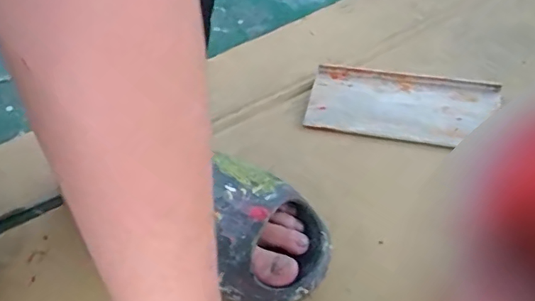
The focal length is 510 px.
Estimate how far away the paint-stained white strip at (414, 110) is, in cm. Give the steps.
Endpoints: (310, 93), (493, 113)
True span: about 20.4 cm
Span in the image = sqrt((493 - 310)^2 + (113 - 93)^2) = 184 px
Distance from the camera = focal length * true span / span in the image = 510 * 20.4 / 184 = 56.5 cm
